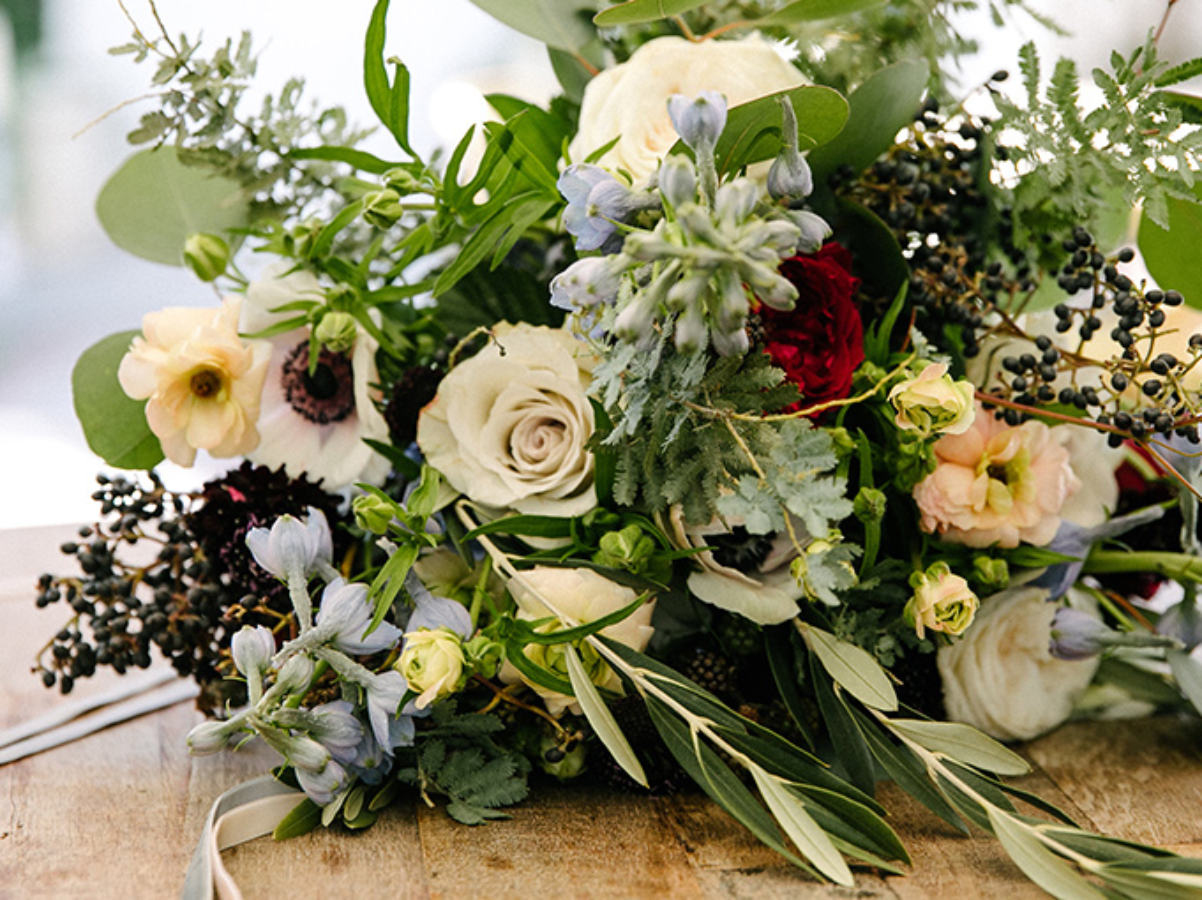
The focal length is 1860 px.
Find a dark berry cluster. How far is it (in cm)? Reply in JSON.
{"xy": [170, 577], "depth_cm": 57.4}
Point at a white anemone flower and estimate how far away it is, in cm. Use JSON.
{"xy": [315, 396], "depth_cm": 57.9}
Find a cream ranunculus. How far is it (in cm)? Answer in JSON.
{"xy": [662, 80], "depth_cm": 56.2}
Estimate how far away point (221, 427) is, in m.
0.558
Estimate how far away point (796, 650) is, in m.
0.553
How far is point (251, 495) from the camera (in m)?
0.556
